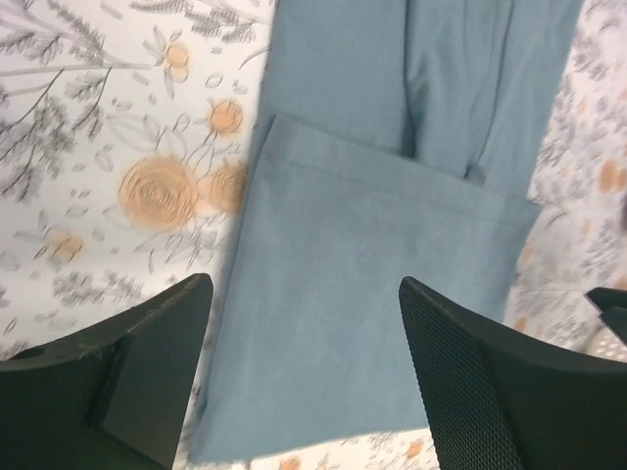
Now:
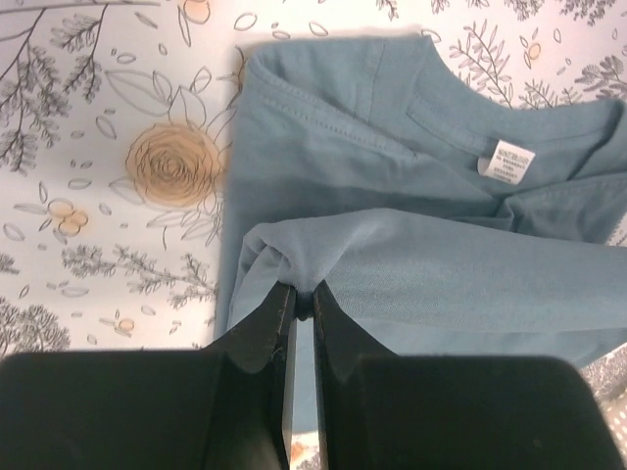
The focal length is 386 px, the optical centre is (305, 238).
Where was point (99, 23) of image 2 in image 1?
[104, 80]
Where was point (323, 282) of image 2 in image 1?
moved
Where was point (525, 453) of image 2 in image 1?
on the gripper
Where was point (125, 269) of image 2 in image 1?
[113, 296]
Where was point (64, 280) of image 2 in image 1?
[53, 311]
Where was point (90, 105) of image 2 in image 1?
[92, 143]
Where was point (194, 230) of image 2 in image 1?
[177, 254]
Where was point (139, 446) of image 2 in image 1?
on the gripper
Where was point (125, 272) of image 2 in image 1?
[113, 299]
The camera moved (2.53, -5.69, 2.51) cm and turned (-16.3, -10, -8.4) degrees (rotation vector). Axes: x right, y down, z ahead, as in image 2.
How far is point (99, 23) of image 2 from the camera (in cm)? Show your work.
Same point in image 1: (104, 80)
Lens distortion: small
Corrected for the turn = (104, 80) rotated by (16.3, 10, 8.4) degrees = (191, -79)
Parallax in y = -79 − 23 = -102 px
Pixels from centre = -79 − 238 = -317 px
Depth = (focal length × move down − pixels from centre × move ahead) ÷ parallax = (386 × (-5.69) − (-317) × 2.51) ÷ (-102) = (-2196.34 − (-795.67)) ÷ (-102) = -1400.67 ÷ (-102) = 13.7 cm
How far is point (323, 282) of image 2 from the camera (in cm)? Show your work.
Same point in image 1: it moved, so can't triangulate
Depth ≈ 13.4 cm
